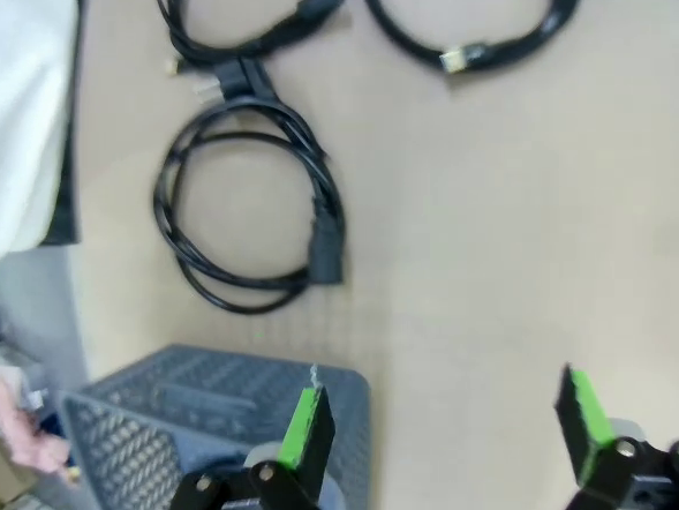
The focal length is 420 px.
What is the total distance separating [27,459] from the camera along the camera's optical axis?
1698 mm

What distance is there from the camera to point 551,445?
0.936 ft

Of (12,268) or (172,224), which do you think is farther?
(12,268)

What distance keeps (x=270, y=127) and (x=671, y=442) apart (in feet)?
1.413

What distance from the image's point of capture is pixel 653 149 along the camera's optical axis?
0.231m

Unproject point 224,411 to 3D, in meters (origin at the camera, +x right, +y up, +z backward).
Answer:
(-0.073, -0.098, -0.245)

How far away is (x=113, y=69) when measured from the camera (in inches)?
13.03

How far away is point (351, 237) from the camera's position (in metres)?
0.300

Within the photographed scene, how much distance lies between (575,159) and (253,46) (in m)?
0.242

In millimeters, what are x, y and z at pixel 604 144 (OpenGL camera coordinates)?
(182, 77, -241)

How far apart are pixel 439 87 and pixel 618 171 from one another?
0.455 feet

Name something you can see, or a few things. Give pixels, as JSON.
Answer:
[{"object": "basket", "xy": [178, 434]}]

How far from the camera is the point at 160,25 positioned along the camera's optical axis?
311mm

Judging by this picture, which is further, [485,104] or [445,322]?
[445,322]

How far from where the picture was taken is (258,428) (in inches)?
8.96

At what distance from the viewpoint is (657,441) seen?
0.848 ft

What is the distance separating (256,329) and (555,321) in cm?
23.2

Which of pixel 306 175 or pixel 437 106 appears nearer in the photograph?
pixel 437 106
